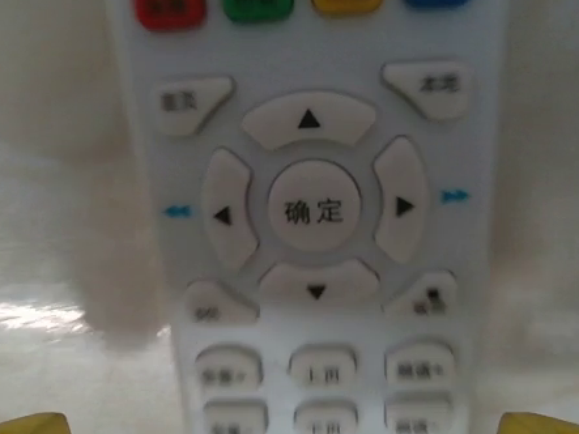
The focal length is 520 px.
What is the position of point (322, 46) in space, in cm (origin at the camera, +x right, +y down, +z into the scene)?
(0.4, -2.0, 6.3)

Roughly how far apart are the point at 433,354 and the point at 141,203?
0.055m

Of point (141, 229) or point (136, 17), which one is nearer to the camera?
point (136, 17)

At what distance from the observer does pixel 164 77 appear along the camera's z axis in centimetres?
6.6

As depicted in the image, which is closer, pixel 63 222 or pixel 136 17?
pixel 136 17

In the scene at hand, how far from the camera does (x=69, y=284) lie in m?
0.098

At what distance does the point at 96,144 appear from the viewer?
88 millimetres

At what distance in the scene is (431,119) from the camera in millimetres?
64

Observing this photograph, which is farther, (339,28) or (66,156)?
(66,156)

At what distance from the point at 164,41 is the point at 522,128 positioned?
2.26 inches

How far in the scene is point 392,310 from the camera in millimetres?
73

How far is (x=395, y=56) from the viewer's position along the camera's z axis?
62mm

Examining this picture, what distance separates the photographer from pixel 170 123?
0.068 meters

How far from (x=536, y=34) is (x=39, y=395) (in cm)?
11.7

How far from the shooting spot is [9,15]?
3.17 inches

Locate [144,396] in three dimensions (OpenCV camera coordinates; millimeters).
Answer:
(-31, 39, 108)

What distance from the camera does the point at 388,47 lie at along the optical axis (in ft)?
0.203

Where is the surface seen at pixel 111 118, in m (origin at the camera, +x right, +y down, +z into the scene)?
(-0.030, -0.016, 0.086)

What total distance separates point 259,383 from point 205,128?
0.132ft
